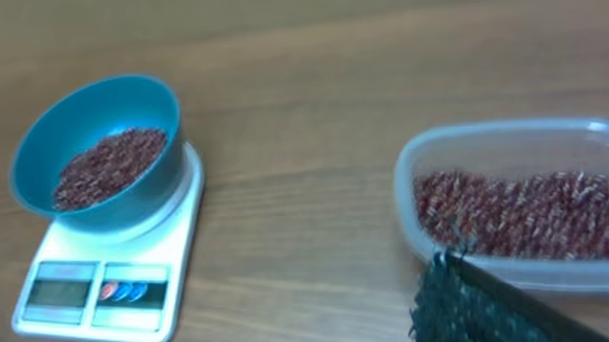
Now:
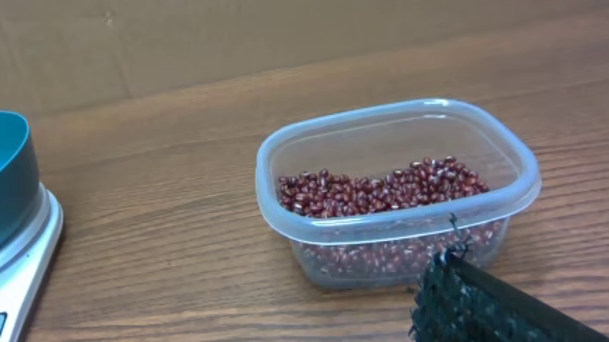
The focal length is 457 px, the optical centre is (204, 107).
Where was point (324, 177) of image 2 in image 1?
[459, 177]
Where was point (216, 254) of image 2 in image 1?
[345, 230]
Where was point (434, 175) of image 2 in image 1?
[579, 192]
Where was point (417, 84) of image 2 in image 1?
[571, 51]
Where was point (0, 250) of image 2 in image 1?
[159, 209]
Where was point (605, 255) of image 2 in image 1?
out of view
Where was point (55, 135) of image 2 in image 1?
[178, 70]
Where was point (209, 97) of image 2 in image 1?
[331, 40]
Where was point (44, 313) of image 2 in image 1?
[197, 262]
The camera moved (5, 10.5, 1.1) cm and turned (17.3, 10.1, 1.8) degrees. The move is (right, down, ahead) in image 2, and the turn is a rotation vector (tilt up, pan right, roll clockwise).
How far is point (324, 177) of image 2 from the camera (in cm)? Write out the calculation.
Match in image 1: (459, 177)
Lens distortion: small
Corrected for the turn = (459, 177) rotated by (-17.3, -10.1, -1.8) degrees = (383, 310)
Parallax in y = 310 - 177 = 133 px
Pixels from centre = 310 - 107 = 203 px
Depth = (focal length * move down - pixels from centre * move ahead) / parallax = (457 * 10.5 - 203 * 1.1) / 133 = (4798.5 - 223.3) / 133 = 4575.2 / 133 = 34.4 cm
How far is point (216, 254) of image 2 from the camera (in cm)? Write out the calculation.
Match in image 1: (345, 230)
Lens distortion: small
Corrected for the turn = (345, 230) rotated by (-17.3, -10.1, -1.8) degrees = (279, 384)
Parallax in y = 384 - 254 = 130 px
Pixels from centre = 384 - 107 = 277 px
Depth = (focal length * move down - pixels from centre * move ahead) / parallax = (457 * 10.5 - 277 * 1.1) / 130 = (4798.5 - 304.7) / 130 = 4493.8 / 130 = 34.6 cm
